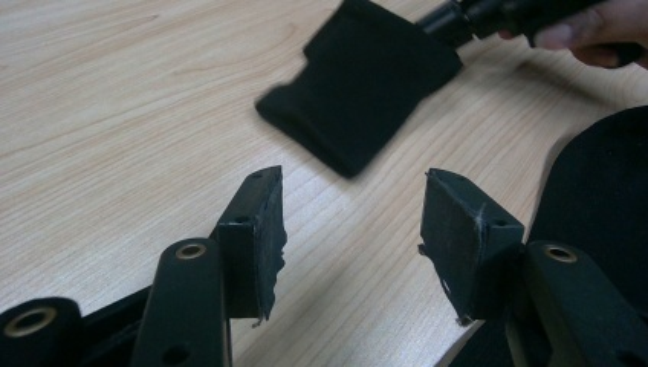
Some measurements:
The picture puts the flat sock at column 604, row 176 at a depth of 20.3 cm.
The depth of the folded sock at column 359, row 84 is 20.4 cm.
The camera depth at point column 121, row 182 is 15.6 cm.
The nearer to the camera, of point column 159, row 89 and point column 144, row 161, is point column 144, row 161.
